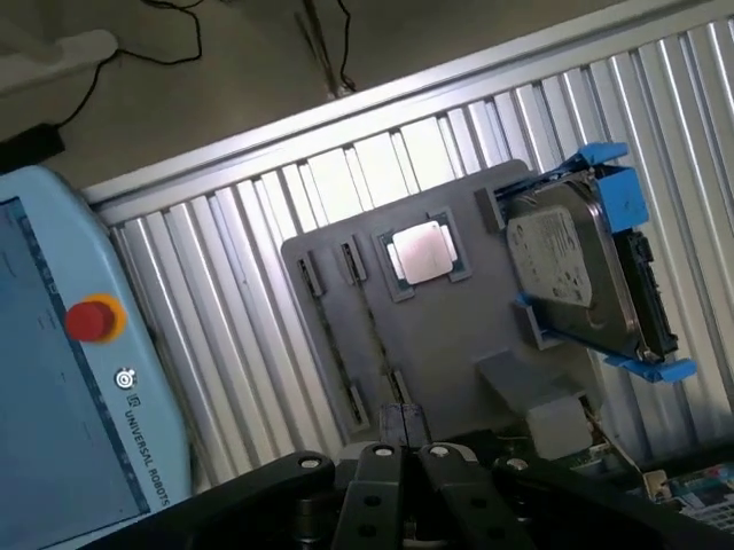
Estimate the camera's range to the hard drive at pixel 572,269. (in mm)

256 mm

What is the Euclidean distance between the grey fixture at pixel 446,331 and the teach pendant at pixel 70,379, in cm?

29.6 cm

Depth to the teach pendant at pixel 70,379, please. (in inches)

13.6 in

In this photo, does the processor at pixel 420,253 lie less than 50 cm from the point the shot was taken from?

yep

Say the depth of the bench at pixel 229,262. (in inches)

14.8 in

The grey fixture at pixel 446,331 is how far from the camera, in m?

0.365 m

